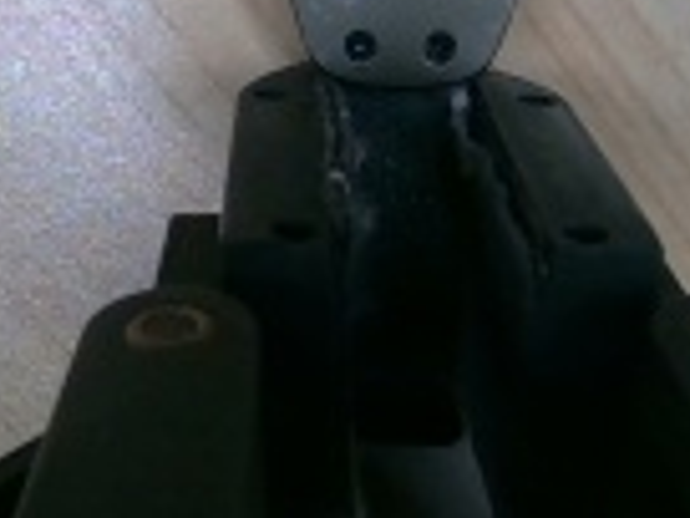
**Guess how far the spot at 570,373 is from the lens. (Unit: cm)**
7.5

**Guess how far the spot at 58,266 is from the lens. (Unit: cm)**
11.3

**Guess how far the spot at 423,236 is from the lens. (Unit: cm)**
8.6

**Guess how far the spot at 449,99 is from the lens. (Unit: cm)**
8.4

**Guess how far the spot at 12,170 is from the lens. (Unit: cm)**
10.8

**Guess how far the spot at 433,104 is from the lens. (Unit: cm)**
8.4

